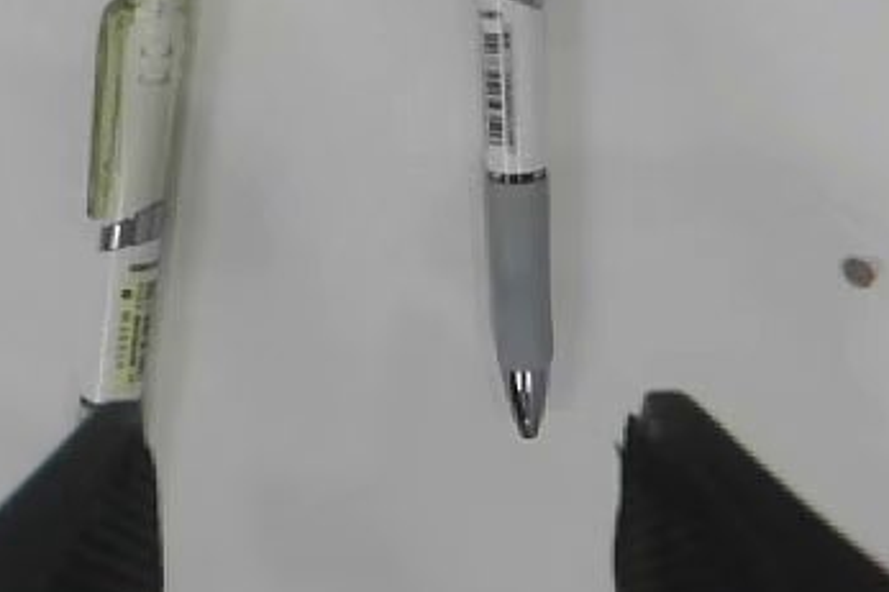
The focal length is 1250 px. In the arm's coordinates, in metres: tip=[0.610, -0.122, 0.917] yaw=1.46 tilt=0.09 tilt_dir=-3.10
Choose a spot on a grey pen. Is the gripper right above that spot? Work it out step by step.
Grey pen: at (505, 90)
Going straight down, the gripper lands at: (376, 85)
Gap right in the picture: about 0.023 m
Gap up in the picture: about 0.002 m
Picture right, in the arm's axes = (cos(yaw), sin(yaw)) = (cos(1.46), sin(1.46)) = (0.111, 0.994)
Picture up, in the arm's axes = (-sin(yaw), cos(yaw)) = (-0.994, 0.111)
Move = gap right * picture right + gap up * picture up = 0.023 * (0.111, 0.994) + 0.002 * (-0.994, 0.111) = (0.001, 0.023) m
Target = tip + move = (0.610, -0.122) + (0.001, 0.023) = (0.611, -0.099) m
Length of the move = sqrt(0.001^2 + 0.023^2) = 0.023 m
Lined up (within 0.02 m)? 0.023 >= 0.02, so no
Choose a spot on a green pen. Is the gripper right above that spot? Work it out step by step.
Green pen: at (137, 155)
Going straight down, the gripper lands at: (376, 85)
Gap right in the picture: about -0.044 m
Gap up in the picture: about -0.010 m
Picture right, in the arm's axes = (cos(yaw), sin(yaw)) = (cos(1.46), sin(1.46)) = (0.111, 0.994)
Picture up, in the arm's axes = (-sin(yaw), cos(yaw)) = (-0.994, 0.111)
Move = gap right * picture right + gap up * picture up = -0.044 * (0.111, 0.994) + (-0.010) * (-0.994, 0.111) = (0.005, -0.045) m
Target = tip + move = (0.610, -0.122) + (0.005, -0.045) = (0.615, -0.167) m
Length of the move = sqrt(0.005^2 + (-0.045)^2) = 0.045 m
Lined up (within 0.02 m)? 0.045 >= 0.02, so no
